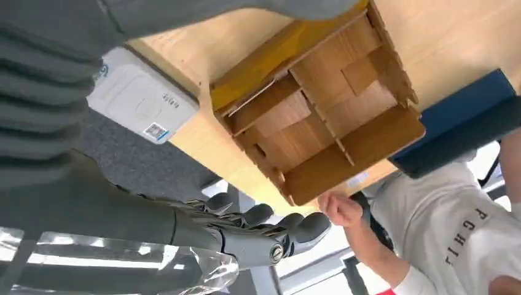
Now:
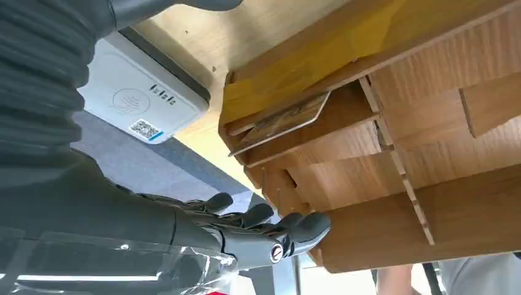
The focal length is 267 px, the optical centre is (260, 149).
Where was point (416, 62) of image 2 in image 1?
[314, 57]
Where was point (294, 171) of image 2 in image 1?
[262, 143]
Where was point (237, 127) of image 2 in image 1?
[225, 110]
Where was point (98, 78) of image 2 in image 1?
[129, 94]
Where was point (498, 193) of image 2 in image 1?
[379, 127]
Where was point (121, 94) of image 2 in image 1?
[143, 104]
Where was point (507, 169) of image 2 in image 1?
[381, 114]
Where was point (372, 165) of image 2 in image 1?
[308, 127]
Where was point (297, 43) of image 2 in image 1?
[250, 59]
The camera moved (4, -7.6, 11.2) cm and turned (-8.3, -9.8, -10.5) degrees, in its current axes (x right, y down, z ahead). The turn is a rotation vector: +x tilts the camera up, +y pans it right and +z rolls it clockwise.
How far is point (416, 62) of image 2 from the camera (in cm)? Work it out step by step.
Same point in image 1: (314, 57)
Lens distortion: small
Corrected for the turn = (314, 57) rotated by (8.3, 9.8, 10.5) degrees = (391, 22)
Disparity in y = 22 - 62 = -40 px
Pixels from centre = 22 - 149 = -127 px
Depth = (focal length * move down - pixels from centre * move ahead) / disparity = (267 * (-7.6) - (-127) * 11.2) / (-40) = (-2029.2 - (-1422.4)) / (-40) = -606.8 / (-40) = 15.2 cm
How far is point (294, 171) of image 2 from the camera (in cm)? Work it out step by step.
Same point in image 1: (262, 143)
Lens distortion: small
Corrected for the turn = (262, 143) rotated by (8.3, 9.8, 10.5) degrees = (313, 108)
Disparity in y = 108 - 171 = -63 px
Pixels from centre = 108 - 149 = -41 px
Depth = (focal length * move down - pixels from centre * move ahead) / disparity = (267 * (-7.6) - (-41) * 11.2) / (-63) = (-2029.2 - (-459.2)) / (-63) = -1570 / (-63) = 24.9 cm
